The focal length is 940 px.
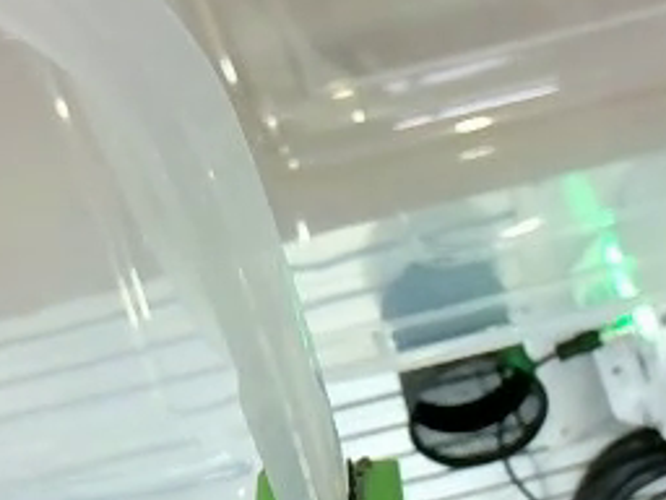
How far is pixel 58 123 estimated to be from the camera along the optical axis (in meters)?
0.312

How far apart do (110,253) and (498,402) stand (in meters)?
0.272

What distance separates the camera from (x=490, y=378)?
528 mm

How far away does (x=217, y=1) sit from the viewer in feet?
1.038

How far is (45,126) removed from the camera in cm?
31.2

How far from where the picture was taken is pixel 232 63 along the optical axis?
33.0 cm

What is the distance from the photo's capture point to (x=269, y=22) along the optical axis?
323 millimetres

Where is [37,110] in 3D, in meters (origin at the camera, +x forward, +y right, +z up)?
(0.308, -0.099, 0.048)

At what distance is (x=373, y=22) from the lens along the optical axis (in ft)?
1.075

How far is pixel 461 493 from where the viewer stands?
2.282 feet

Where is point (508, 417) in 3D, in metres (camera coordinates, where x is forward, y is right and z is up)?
(0.531, 0.101, -0.096)

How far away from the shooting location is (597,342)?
553 millimetres

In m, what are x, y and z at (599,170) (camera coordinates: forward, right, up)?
(0.369, 0.107, 0.032)
